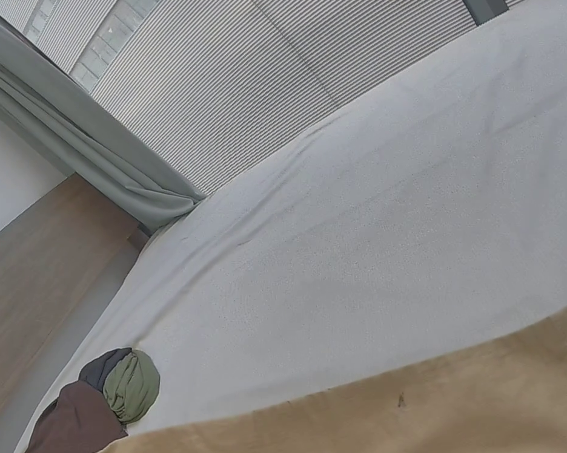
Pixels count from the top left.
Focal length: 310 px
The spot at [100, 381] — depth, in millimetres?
Approximately 439 mm
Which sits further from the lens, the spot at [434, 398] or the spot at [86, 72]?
The spot at [86, 72]
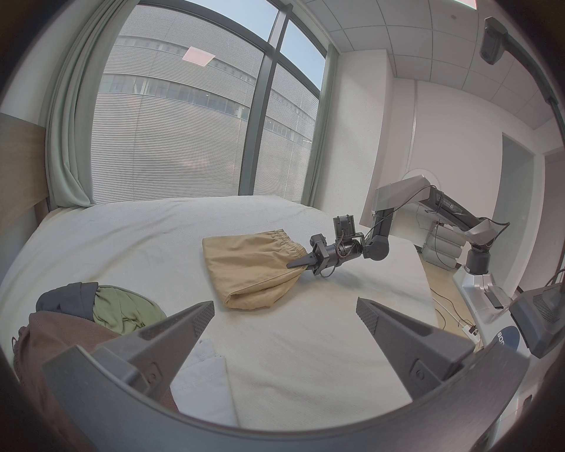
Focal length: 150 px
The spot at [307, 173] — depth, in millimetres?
Approximately 2027 mm
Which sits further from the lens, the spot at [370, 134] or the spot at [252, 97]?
The spot at [370, 134]
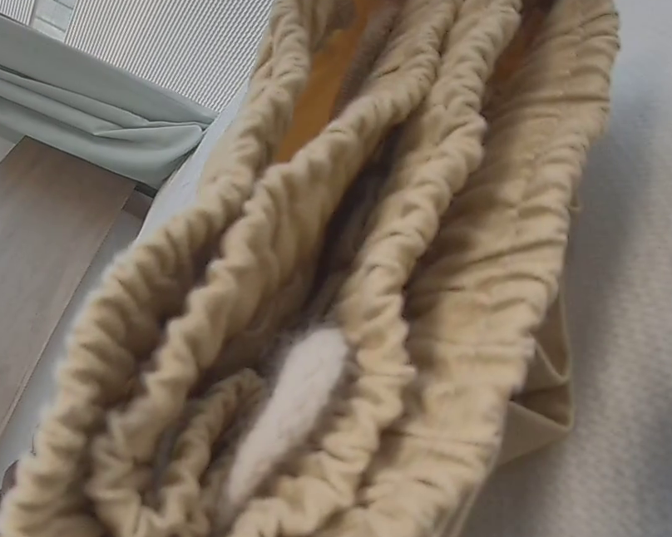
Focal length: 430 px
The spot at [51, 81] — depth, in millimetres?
Approximately 941 mm
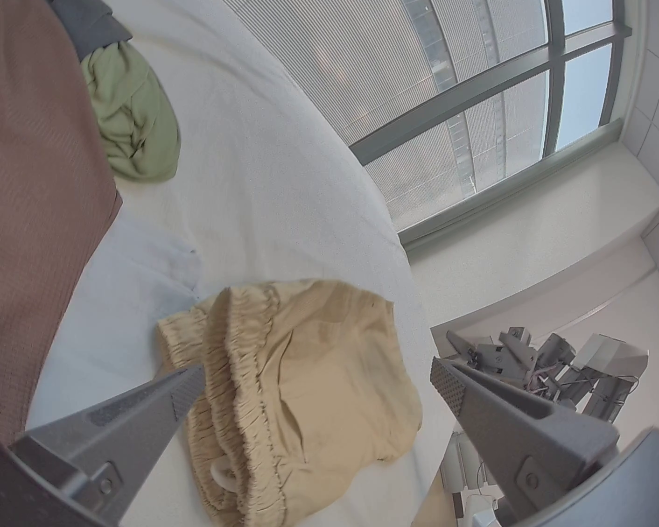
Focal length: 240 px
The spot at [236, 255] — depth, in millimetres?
Approximately 226 mm
